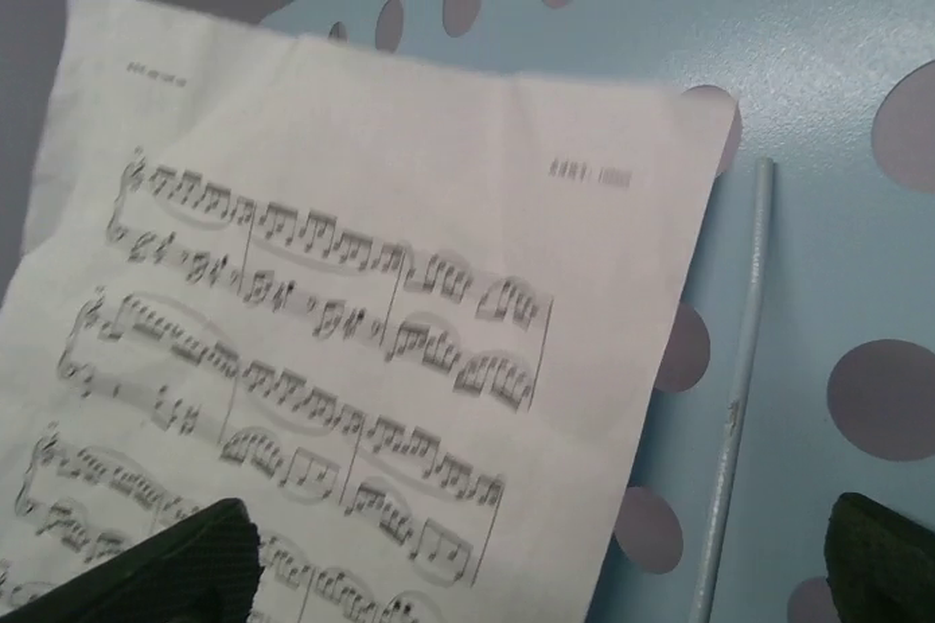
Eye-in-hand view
<question>Distance and direction, both horizontal and vertical, from the gripper's aim to the white page @ (332, 326)? Reply in plain English.</question>
<answer>The sideways and vertical offset from the gripper's axis to the white page @ (332, 326) is 5.9cm to the left and 0.4cm up.</answer>
<question>how much further forward from fingertips to the white page @ (332, 326)
Reply in plain English.</question>
<answer>The fingertips would draw even with the white page @ (332, 326) after a forward move of 7.0cm.</answer>
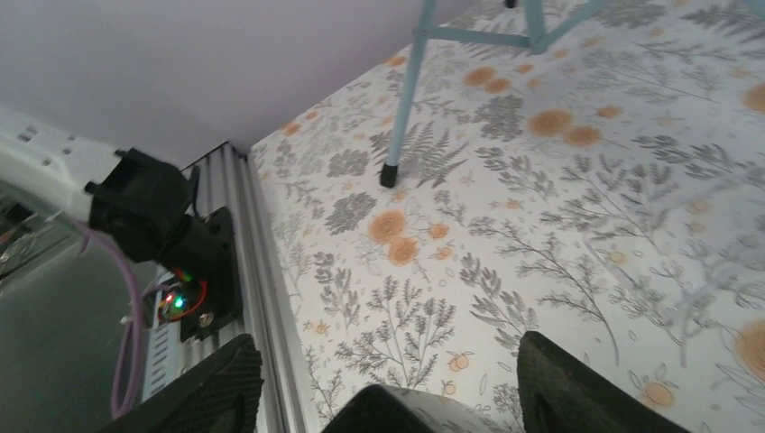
<question>how much further forward from fingertips to the stand leg @ (389, 173)
Reply in plain English.</question>
<answer>The fingertips would draw even with the stand leg @ (389, 173) after a forward move of 32.6cm.</answer>
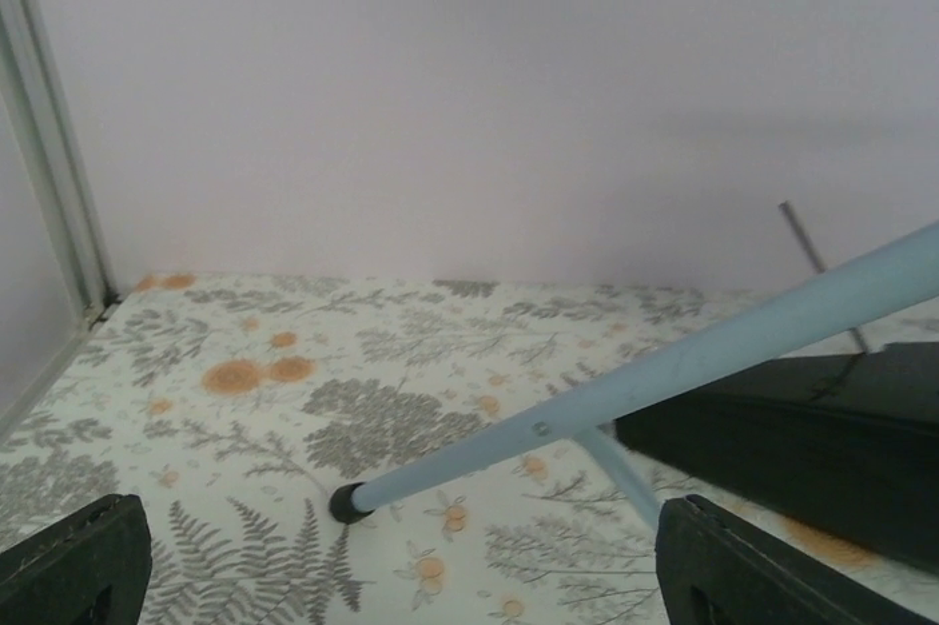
<question>how much further forward from fingertips to the stand leg @ (903, 274)
Reply in plain English.</question>
<answer>The fingertips would draw even with the stand leg @ (903, 274) after a forward move of 3.5cm.</answer>
